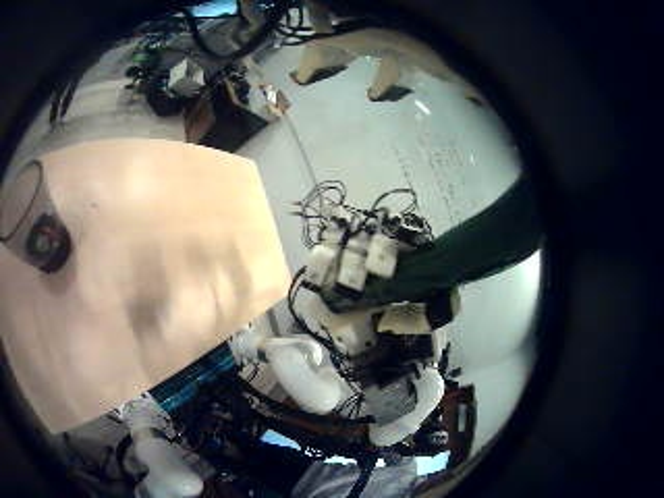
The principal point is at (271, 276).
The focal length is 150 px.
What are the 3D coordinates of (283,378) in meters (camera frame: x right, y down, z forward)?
(0.030, 0.255, 0.341)

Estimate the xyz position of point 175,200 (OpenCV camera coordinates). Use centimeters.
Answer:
(-30.3, -24.1, 41.3)

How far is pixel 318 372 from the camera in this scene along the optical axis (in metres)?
0.339

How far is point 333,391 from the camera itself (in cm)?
29.3

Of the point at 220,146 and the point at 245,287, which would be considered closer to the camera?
the point at 245,287

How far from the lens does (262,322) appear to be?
1.586m

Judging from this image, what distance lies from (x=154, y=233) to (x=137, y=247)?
0.063 meters

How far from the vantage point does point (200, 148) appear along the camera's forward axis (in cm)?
48.6

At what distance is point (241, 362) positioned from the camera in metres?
0.578

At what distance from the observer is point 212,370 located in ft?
1.579

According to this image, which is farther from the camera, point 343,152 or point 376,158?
point 343,152

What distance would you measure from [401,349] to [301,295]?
1.204 meters

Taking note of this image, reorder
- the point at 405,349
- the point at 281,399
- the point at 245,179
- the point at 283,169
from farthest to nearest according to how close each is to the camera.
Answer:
the point at 281,399, the point at 283,169, the point at 245,179, the point at 405,349

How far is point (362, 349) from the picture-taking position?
0.395ft

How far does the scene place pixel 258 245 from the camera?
0.685 meters

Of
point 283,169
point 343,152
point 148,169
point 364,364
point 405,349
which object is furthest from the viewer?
point 283,169

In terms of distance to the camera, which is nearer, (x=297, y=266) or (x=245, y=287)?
(x=245, y=287)

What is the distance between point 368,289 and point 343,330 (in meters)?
0.047

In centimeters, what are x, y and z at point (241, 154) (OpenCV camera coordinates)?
(-29.2, -121.8, 128.7)

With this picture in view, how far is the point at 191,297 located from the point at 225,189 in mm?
446

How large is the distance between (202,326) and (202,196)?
1.472 ft

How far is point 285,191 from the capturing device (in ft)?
3.824

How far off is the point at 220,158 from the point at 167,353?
0.772 meters
